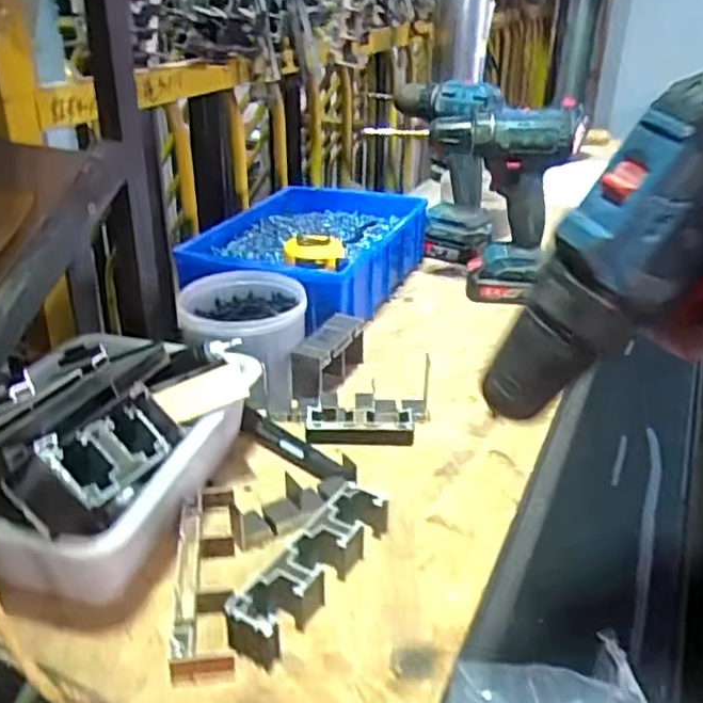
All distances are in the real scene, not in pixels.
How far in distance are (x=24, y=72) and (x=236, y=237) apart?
28.3cm

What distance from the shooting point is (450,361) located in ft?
2.400

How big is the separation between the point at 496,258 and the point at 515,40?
1855mm

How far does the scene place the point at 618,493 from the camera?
535mm

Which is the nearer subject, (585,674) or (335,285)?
(585,674)

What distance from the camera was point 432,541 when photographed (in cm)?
50.1

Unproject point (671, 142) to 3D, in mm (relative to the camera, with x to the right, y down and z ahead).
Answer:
(118, -77, 263)

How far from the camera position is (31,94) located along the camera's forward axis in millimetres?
695

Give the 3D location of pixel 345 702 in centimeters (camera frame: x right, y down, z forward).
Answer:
(-0.4, 19.0, 39.0)

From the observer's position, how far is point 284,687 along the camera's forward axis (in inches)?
15.60

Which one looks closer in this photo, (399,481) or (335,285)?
(399,481)

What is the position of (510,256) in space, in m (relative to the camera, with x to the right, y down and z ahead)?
(0.188, -0.113, 0.843)

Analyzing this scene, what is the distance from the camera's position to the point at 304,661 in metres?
0.411

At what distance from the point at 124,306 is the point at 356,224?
1.195 feet

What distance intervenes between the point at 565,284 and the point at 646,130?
66 mm

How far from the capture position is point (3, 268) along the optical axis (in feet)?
1.799

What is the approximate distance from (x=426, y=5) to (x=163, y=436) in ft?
4.868

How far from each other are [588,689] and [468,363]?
0.394m

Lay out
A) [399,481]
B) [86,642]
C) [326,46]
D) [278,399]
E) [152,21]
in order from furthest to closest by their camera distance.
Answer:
[326,46], [152,21], [278,399], [399,481], [86,642]

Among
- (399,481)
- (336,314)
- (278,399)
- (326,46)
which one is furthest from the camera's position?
(326,46)

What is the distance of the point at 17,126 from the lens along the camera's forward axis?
2.342 ft

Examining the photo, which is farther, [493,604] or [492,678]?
[493,604]

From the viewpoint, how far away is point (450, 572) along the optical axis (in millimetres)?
475
